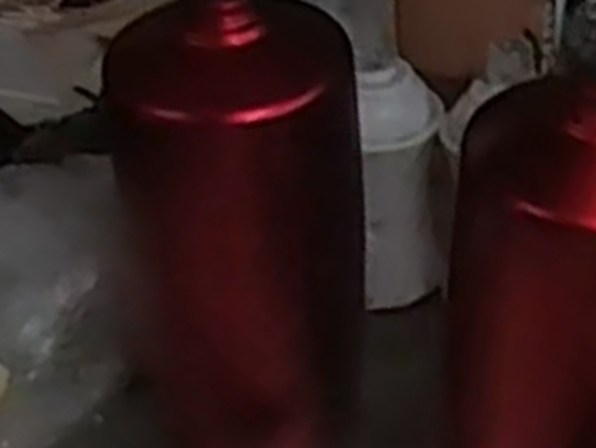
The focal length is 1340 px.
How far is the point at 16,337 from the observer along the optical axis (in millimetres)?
530

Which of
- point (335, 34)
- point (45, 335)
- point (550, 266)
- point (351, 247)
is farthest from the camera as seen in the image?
point (45, 335)

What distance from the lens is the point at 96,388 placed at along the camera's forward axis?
1.770ft

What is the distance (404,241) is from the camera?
580 mm

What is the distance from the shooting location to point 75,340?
538 millimetres

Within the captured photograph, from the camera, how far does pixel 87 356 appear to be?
539mm

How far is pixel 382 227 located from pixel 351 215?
106 millimetres

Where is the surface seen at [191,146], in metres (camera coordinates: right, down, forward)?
(-0.034, -0.025, 0.435)

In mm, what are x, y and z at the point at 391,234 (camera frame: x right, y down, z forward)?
(40, 5, 572)

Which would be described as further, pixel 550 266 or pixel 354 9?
pixel 354 9

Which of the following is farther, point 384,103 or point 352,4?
point 352,4

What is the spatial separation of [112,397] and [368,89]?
0.160m

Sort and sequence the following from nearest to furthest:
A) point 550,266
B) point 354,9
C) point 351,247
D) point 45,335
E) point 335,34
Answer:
point 550,266, point 335,34, point 351,247, point 45,335, point 354,9

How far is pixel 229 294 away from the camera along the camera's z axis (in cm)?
47.2

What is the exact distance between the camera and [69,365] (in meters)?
0.541

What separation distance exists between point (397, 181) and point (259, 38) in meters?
0.155

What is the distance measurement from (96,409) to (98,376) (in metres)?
0.013

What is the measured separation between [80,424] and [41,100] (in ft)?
1.232

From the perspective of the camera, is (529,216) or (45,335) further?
(45,335)

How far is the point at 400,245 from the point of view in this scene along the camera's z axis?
0.579 m

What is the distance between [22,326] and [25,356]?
0.015 meters

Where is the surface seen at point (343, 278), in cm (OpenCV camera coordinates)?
(1.6, 1.9, 47.8)

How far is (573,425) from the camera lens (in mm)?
415
